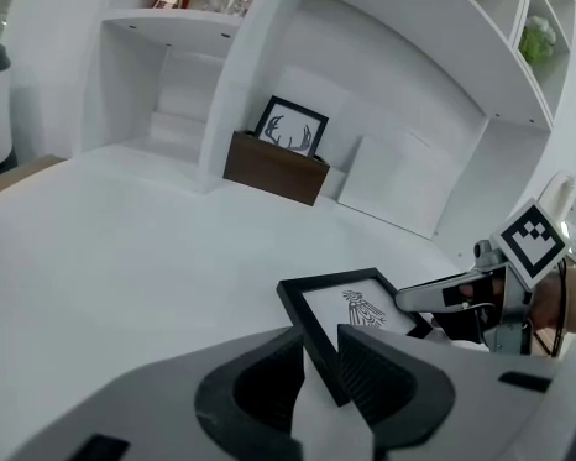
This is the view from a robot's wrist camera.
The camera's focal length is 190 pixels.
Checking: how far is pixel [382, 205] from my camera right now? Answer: approximately 20.1 in
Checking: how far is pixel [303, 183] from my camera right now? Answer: approximately 14.8 in
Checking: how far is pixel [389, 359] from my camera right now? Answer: approximately 2.3 in
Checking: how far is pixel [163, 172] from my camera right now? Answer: approximately 11.8 in
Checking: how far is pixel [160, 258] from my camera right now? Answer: approximately 6.3 in
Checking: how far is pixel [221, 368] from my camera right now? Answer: approximately 2.4 in
